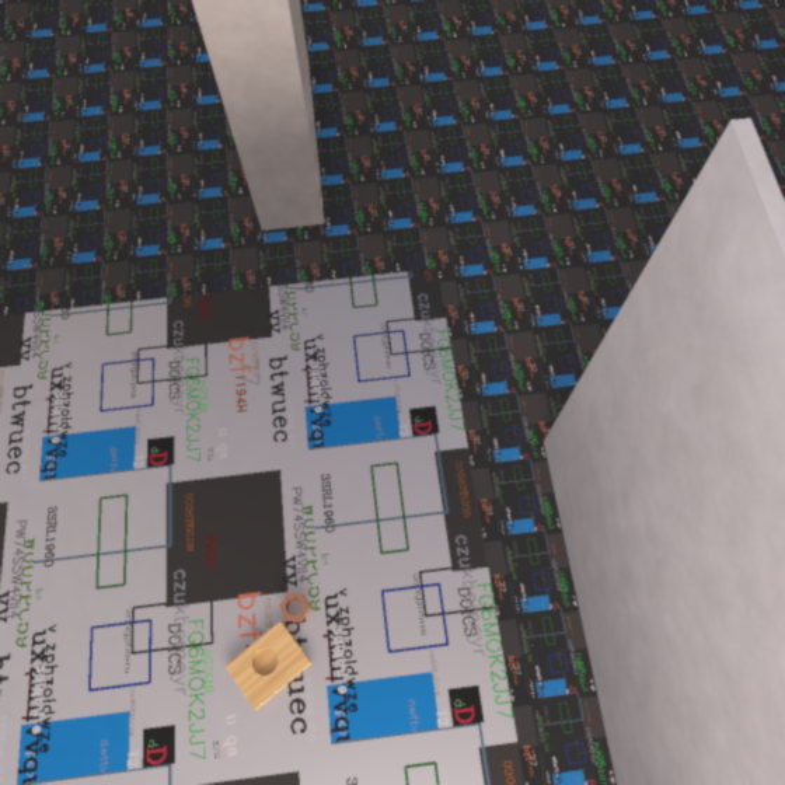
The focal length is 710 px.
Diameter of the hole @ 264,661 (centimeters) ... 2.5
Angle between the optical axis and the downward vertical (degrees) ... 23
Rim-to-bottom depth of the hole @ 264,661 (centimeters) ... 0.6
